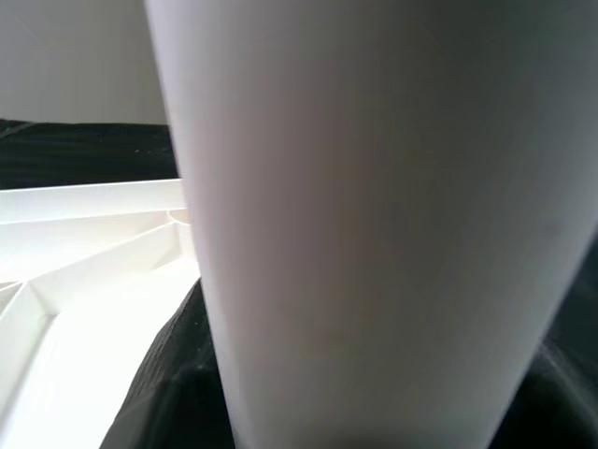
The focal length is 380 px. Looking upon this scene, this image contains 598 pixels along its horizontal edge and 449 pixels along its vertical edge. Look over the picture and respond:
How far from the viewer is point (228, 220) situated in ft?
0.177

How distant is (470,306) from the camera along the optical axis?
0.053 meters

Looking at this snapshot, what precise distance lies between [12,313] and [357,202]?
25.5 centimetres

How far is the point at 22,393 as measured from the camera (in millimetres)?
192

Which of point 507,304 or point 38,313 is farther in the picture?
point 38,313

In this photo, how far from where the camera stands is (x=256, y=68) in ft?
0.142

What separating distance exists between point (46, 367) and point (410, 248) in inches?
9.29

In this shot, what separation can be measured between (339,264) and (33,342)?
24.7cm

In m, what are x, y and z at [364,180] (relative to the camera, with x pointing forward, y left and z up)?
(0.045, -0.008, 0.005)

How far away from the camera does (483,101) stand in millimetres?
41

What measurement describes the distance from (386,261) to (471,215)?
1.2 centimetres

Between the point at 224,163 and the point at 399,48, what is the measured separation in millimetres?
26

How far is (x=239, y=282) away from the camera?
0.056 m

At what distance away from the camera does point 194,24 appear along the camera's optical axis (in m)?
0.045

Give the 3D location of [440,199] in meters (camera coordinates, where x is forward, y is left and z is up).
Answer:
(0.046, -0.017, 0.002)

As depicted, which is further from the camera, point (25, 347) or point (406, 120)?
point (25, 347)

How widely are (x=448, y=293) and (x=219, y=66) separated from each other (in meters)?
0.042

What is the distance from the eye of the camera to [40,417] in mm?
180

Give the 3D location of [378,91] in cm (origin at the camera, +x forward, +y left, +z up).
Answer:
(4.1, -0.9, 1.4)

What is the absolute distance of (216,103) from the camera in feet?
0.156
